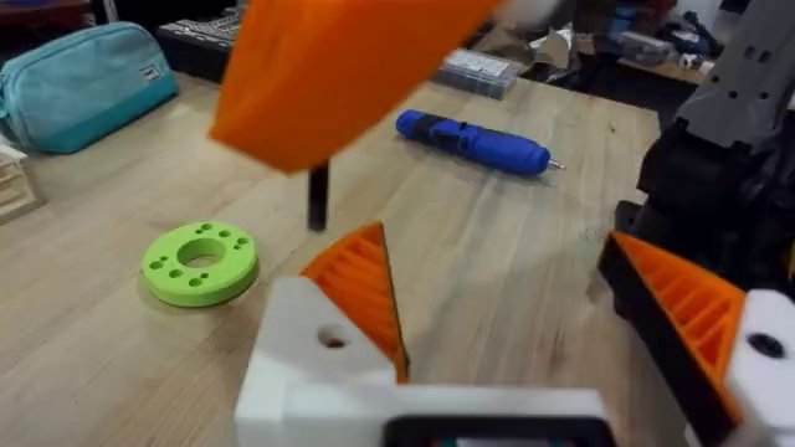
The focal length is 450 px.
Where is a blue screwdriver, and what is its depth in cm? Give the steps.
Position in the image: (472, 140)
Edges: (395, 125), (559, 166)
Size in pixels = sqrt((559 - 395)^2 + (166 - 125)^2) = 169 px
True size ≈ 22.8 cm
Depth = focal length * true size / size in pixels = 450 * 22.8 / 169 = 60.7 cm
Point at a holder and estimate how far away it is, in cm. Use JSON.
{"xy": [231, 266], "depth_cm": 36.5}
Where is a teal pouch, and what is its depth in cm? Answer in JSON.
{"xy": [81, 75], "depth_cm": 50.8}
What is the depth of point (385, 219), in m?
0.476
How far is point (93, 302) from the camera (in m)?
0.347
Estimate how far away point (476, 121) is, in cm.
70.3
